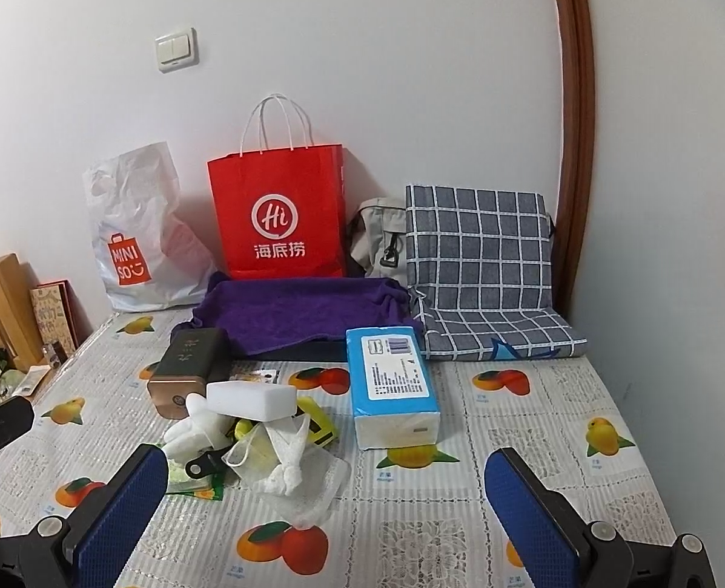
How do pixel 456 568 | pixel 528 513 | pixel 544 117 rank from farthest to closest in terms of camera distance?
pixel 544 117, pixel 456 568, pixel 528 513

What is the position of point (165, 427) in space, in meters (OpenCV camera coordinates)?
(-0.247, 0.164, 0.399)

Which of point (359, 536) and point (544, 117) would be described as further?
point (544, 117)

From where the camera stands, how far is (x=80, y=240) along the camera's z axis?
763 millimetres

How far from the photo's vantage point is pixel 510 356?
511mm

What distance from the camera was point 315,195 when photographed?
0.64m

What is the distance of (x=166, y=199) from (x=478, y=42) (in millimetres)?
668

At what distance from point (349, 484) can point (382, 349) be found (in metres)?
0.17

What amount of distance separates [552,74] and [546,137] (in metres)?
0.14

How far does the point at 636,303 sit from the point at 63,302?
134.7cm

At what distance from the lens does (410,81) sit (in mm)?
643

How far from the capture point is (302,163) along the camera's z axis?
0.61 metres

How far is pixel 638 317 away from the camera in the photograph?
527 mm

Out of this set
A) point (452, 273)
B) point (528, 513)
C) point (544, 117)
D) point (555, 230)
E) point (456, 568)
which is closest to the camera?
point (528, 513)

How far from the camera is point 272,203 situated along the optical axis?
0.64m

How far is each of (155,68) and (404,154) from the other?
1.833 feet

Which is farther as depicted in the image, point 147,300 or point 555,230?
point 555,230

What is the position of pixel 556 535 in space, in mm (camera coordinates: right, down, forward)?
(47, 53, 64)

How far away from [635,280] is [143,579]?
0.81 meters

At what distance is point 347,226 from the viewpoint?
743mm

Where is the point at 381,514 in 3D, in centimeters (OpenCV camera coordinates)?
(2.2, 20.5, 30.6)

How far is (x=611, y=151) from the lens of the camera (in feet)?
1.87

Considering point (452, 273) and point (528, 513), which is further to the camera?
point (452, 273)
